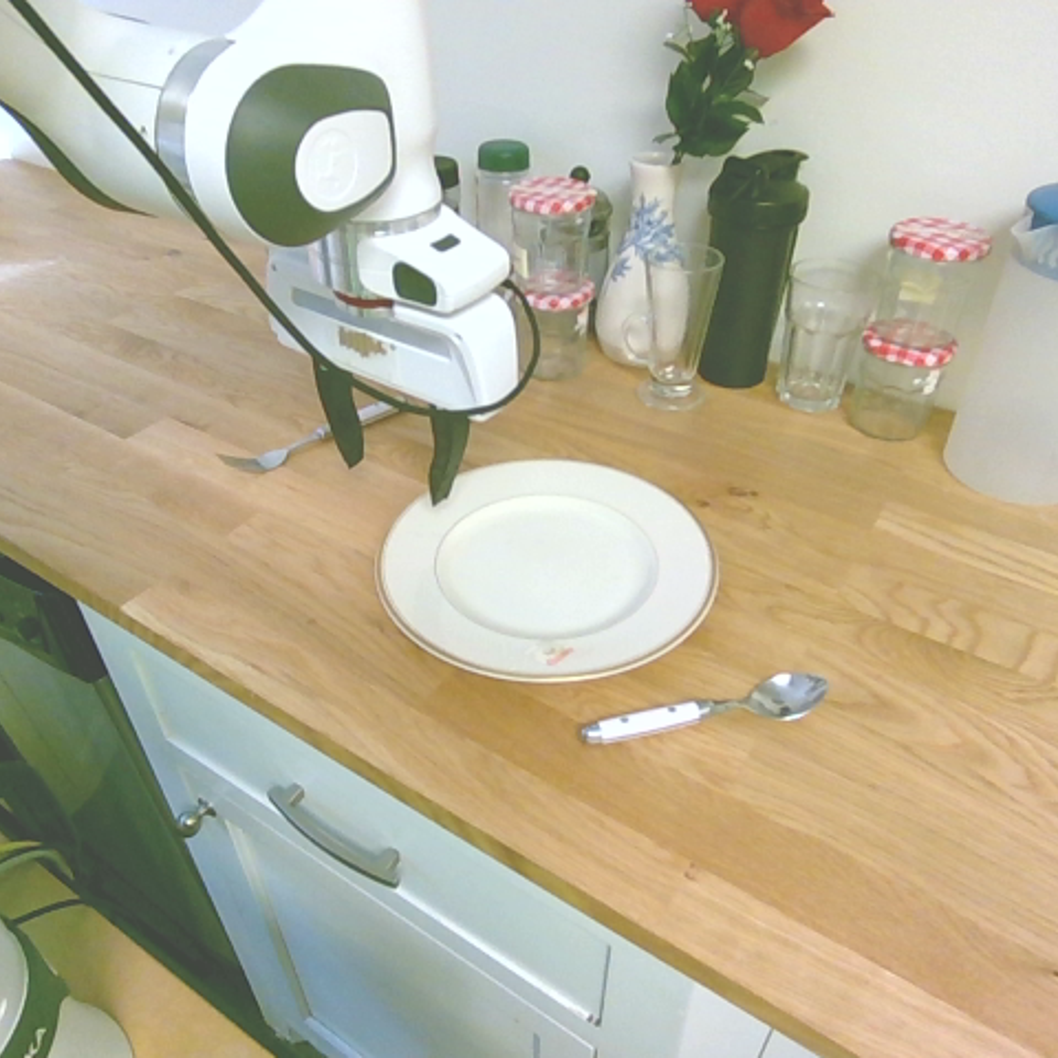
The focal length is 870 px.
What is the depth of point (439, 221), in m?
0.539
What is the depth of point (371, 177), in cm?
45.1
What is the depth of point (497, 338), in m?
0.544
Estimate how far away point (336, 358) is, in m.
0.618
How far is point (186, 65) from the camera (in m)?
0.411
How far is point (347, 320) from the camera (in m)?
0.591
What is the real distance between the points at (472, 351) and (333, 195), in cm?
13.1
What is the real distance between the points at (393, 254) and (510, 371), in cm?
10.4
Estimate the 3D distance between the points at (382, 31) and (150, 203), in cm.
15.0
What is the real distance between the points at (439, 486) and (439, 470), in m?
0.014
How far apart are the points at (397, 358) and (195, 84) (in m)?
0.210
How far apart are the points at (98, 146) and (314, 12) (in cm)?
12.8
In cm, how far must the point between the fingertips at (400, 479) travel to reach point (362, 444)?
4.3
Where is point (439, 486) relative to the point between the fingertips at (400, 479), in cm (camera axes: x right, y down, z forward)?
3.5, 0.7, -4.1
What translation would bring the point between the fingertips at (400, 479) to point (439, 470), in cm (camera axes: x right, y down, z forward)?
3.6, -0.3, -5.1
